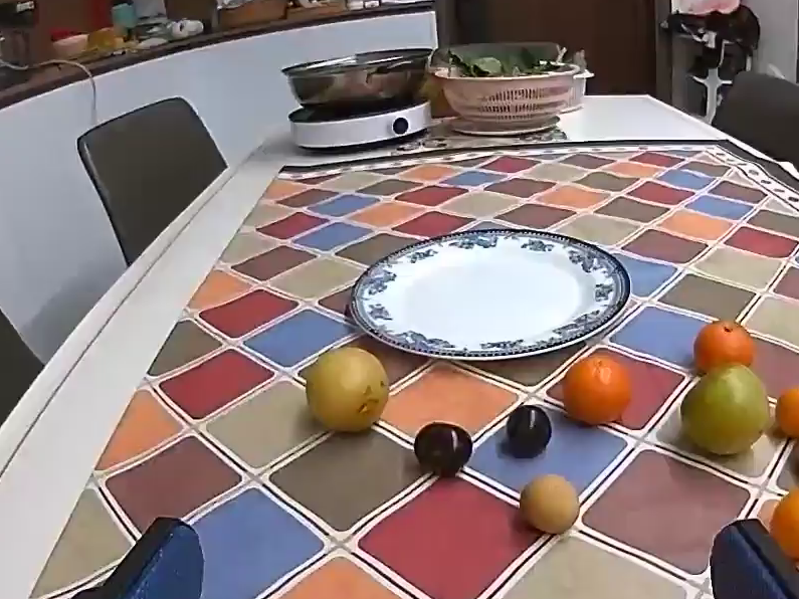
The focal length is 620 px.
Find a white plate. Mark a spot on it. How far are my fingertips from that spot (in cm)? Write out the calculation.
Where the fingertips would meet: pixel (455, 510), depth ≈ 13.1 cm
White plate: pixel (489, 294), depth ≈ 48.8 cm
Forward = object depth - fingertip depth = 48.8 - 13.1 = 35.7 cm
Right of the fingertips ≈ 2.7 cm
Down from the fingertips ≈ -7.7 cm
Straight-line distance = sqrt(forward^2 + right^2 + down^2) = sqrt(35.7^2 + 2.7^2 + (-7.7)^2) = 36.6 cm
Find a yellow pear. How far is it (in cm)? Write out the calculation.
Location: (346, 390)
Edges: (346, 346), (346, 433)
Span in the image = 433 - 346 = 87 px
Real span ≈ 4.9 cm
Distance = focal length * real span / span in the image = 620 * 4.9 / 87 = 34.9 cm
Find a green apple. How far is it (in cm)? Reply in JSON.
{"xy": [726, 410], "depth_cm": 29.2}
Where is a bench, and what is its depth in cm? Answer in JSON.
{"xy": [143, 289], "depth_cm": 56.8}
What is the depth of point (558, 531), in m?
0.275
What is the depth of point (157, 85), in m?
1.612
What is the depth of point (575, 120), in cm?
108.6
